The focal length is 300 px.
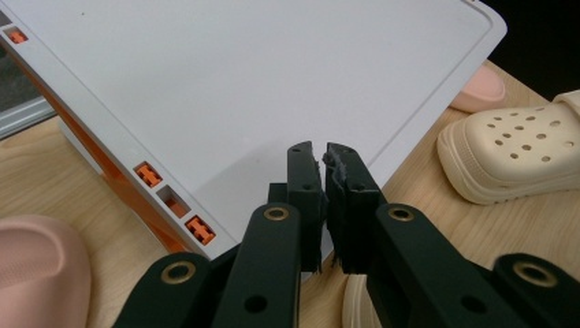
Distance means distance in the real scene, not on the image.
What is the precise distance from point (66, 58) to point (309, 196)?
11.5 centimetres

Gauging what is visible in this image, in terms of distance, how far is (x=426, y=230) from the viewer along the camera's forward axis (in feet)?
0.215

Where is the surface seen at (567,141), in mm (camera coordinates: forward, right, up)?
(299, 280, 23)

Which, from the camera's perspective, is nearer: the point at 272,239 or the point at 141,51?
the point at 272,239

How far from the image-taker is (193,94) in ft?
0.399

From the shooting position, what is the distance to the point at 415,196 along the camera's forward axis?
325mm

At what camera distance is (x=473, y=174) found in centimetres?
30.4

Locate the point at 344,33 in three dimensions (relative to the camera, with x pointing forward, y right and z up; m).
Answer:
(0.162, 0.029, 0.072)

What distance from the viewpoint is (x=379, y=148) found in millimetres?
127

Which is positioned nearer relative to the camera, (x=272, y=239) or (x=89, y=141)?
(x=272, y=239)

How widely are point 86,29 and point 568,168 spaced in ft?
1.387

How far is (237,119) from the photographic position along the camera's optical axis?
0.120m

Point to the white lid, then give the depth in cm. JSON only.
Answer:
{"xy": [274, 82], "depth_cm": 13.4}

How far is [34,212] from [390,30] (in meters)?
0.303

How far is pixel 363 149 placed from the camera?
4.92 inches

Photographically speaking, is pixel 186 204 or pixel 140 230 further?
pixel 140 230

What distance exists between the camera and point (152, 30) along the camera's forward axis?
0.441 ft

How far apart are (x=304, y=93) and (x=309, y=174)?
6.2 centimetres
